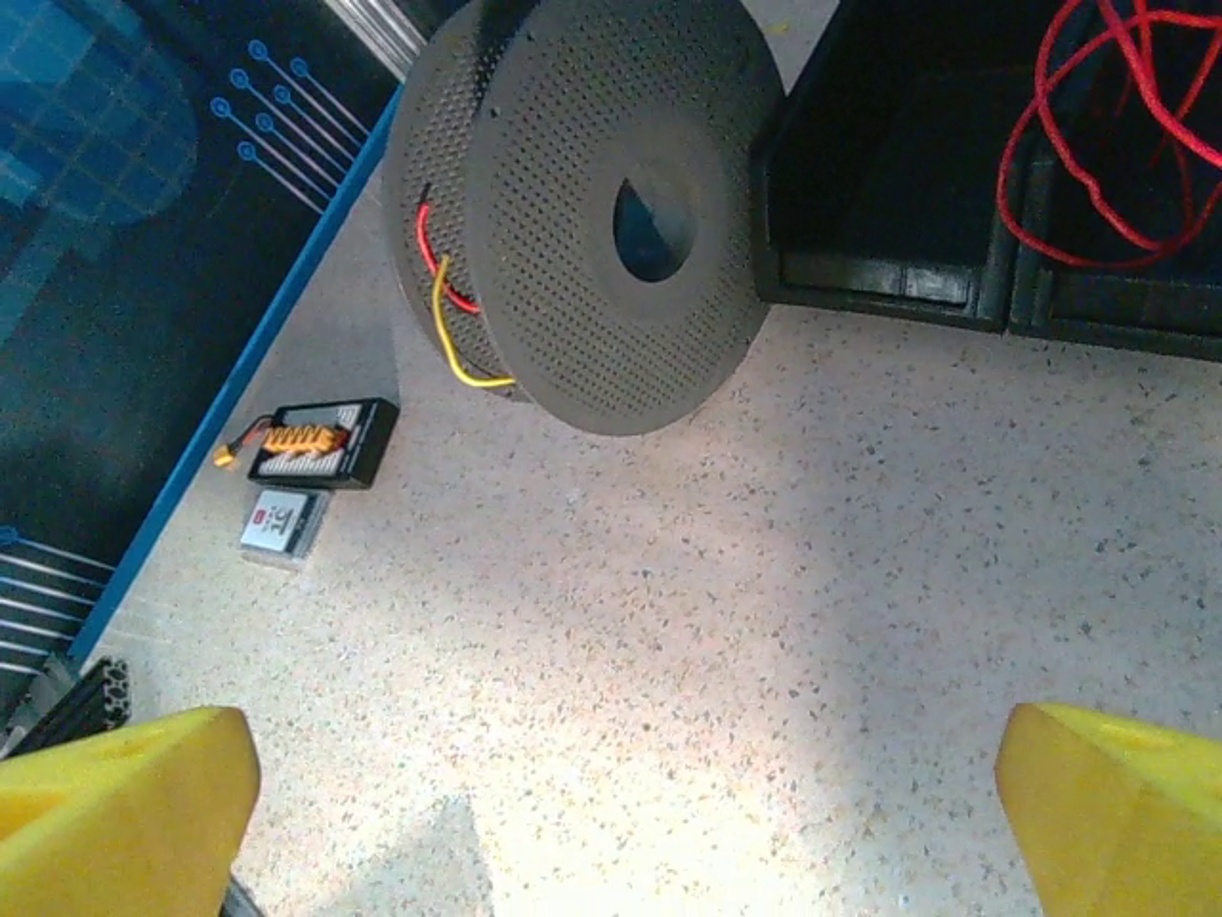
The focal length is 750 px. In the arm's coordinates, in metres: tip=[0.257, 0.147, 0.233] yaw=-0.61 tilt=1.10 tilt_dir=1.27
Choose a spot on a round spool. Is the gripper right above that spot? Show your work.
Round spool: pixel (447, 81)
Spot straight below the gripper: (963, 858)
Gap right in the picture ≈ -0.104 m
Gap up in the picture ≈ 0.283 m
Picture right, in the arm's axes = (cos(yaw), sin(yaw)) = (cos(-0.61), sin(-0.61)) = (0.820, -0.573)
Picture up, in the arm's axes = (-sin(yaw), cos(yaw)) = (0.573, 0.820)
Move = gap right · picture right + gap up · picture up = -0.104 · (0.820, -0.573) + 0.283 · (0.573, 0.820) = (0.077, 0.292) m
Target = tip + move = (0.257, 0.147) + (0.077, 0.292) = (0.334, 0.439) m
Distance to move = √(0.077² + 0.292²) = 0.302 m
Lined up (within 0.02 m)? 0.302 ≥ 0.02, so no
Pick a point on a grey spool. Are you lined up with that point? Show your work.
Grey spool: pixel (646, 94)
Spot straight below the gripper: (963, 858)
Gap right in the picture ≈ -0.031 m
Gap up in the picture ≈ 0.268 m
Picture right, in the arm's axes = (cos(yaw), sin(yaw)) = (cos(-0.61), sin(-0.61)) = (0.820, -0.573)
Picture up, in the arm's axes = (-sin(yaw), cos(yaw)) = (0.573, 0.820)
Move = gap right · picture right + gap up · picture up = -0.031 · (0.820, -0.573) + 0.268 · (0.573, 0.820) = (0.128, 0.238) m
Target = tip + move = (0.257, 0.147) + (0.128, 0.238) = (0.385, 0.385) m
Distance to move = √(0.128² + 0.238²) = 0.270 m
Lined up (within 0.02 m)? 0.270 ≥ 0.02, so no
